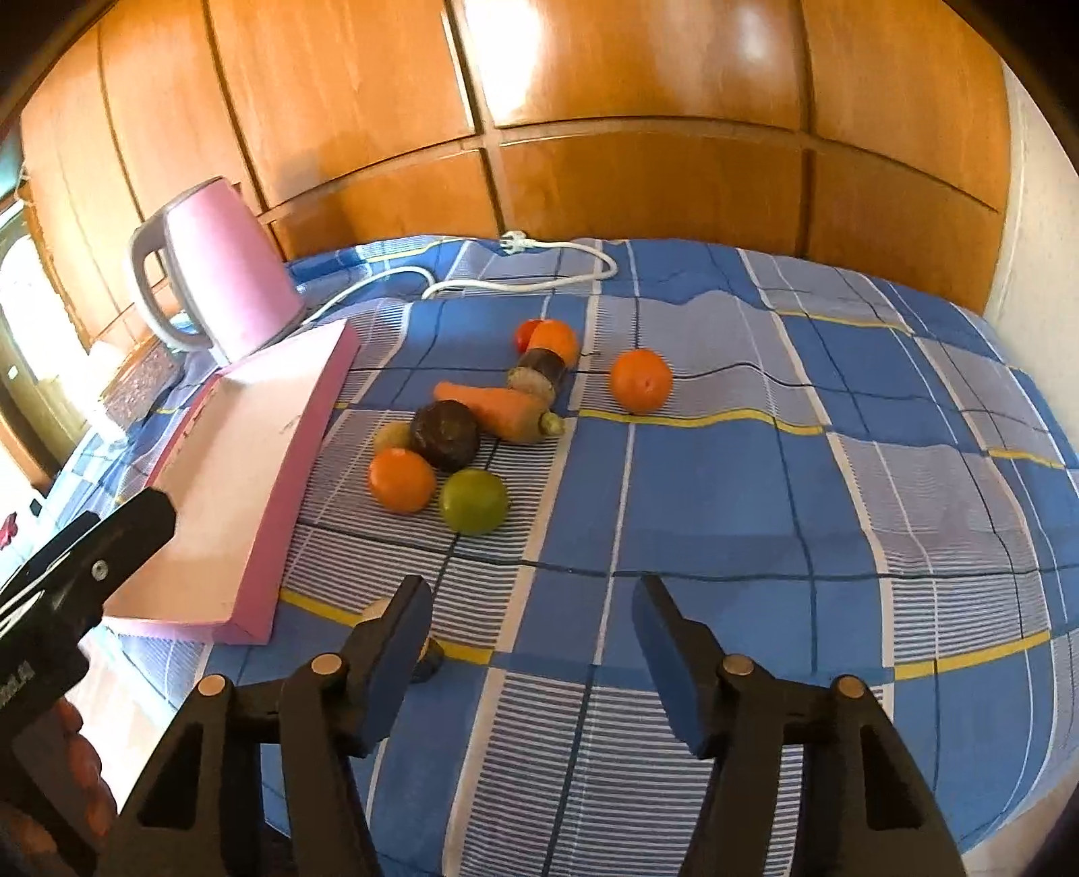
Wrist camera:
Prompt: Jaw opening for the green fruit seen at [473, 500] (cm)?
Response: Approximately 3.3 cm.

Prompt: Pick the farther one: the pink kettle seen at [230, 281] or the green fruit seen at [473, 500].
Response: The pink kettle.

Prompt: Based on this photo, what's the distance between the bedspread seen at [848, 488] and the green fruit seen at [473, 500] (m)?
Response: Approximately 0.200 m.

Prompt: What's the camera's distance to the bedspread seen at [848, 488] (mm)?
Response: Approximately 178 mm.

